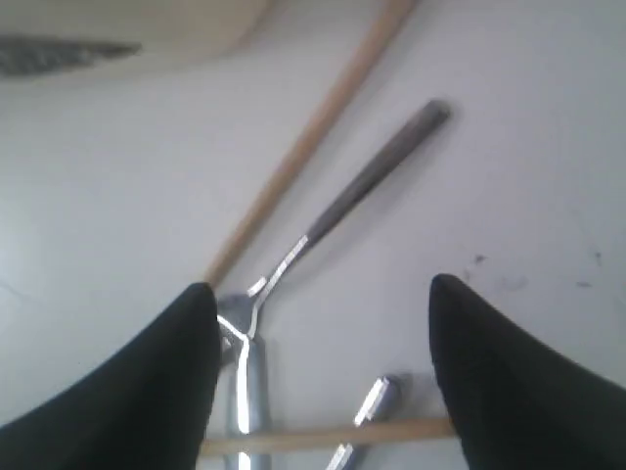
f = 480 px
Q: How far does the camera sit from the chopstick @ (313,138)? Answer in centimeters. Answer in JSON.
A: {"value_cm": 20.2}
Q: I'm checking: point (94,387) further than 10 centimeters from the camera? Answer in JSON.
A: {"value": false}
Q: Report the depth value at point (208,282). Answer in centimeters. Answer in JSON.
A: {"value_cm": 20.8}
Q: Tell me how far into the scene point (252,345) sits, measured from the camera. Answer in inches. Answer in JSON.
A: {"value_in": 7.9}
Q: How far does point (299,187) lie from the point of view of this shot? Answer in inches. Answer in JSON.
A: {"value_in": 8.0}
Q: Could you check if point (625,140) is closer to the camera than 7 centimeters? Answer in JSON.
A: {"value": false}
